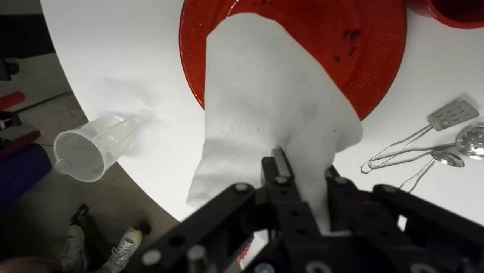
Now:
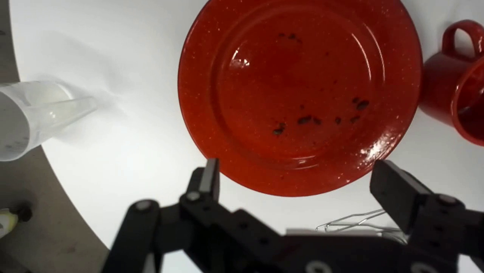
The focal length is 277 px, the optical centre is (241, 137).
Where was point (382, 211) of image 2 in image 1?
[424, 131]
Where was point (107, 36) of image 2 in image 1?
[129, 65]
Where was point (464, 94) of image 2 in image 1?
out of view
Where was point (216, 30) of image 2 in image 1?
[199, 25]
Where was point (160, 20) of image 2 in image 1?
[159, 36]
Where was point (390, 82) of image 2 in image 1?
[370, 3]
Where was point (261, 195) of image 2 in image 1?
hidden
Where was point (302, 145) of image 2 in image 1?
hidden
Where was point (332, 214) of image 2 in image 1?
[371, 149]
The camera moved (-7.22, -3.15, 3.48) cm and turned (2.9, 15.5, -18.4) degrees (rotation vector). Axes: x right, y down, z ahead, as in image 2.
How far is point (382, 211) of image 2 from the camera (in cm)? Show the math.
Same point in image 1: (424, 131)
Lens distortion: small
Without the rotation = (424, 131) rotated by (-2.9, -15.5, 18.4) degrees = (324, 185)
Disparity in x = 324 − 382 = -58 px
Pixels from centre = 324 − 241 = 83 px
Depth = (focal length × move right − pixels from centre × move ahead) ÷ disparity = (277 × (-7.22) − 83 × 3.48) ÷ (-58) = (-1999.94 − 288.84) ÷ (-58) = -2288.78 ÷ (-58) = 39.5 cm
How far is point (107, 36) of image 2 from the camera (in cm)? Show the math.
Same point in image 1: (129, 65)
Lens distortion: small
Without the rotation = (129, 65) rotated by (-2.9, -15.5, 18.4) degrees = (65, 21)
Disparity in x = 65 − 107 = -42 px
Pixels from centre = 65 − 241 = -176 px
Depth = (focal length × move right − pixels from centre × move ahead) ÷ disparity = (277 × (-7.22) − (-176) × 3.48) ÷ (-42) = (-1999.94 − (-612.48)) ÷ (-42) = -1387.46 ÷ (-42) = 33.0 cm
